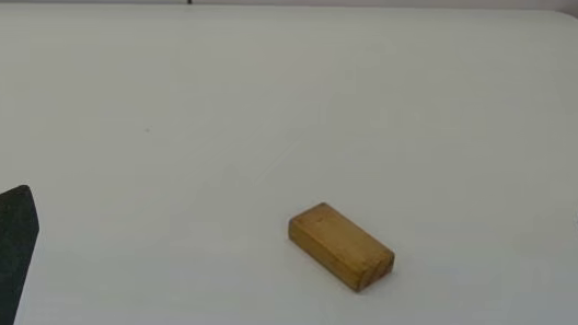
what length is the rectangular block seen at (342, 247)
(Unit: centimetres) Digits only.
6.1
